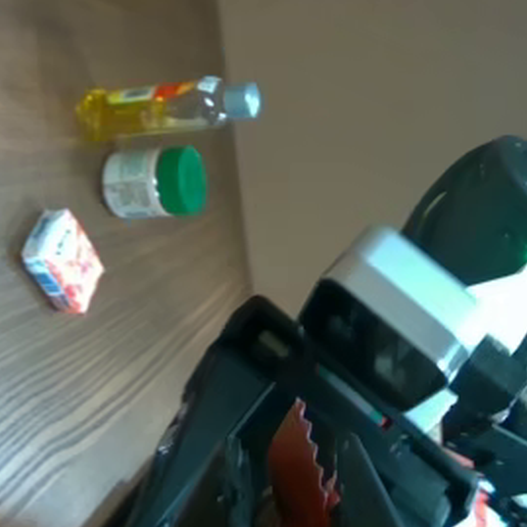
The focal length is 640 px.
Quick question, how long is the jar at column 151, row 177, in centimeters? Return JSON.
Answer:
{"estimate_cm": 9.7}
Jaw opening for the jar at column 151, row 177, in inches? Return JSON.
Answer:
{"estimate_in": 2.6}
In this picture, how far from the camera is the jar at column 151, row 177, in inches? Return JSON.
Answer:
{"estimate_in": 23.4}
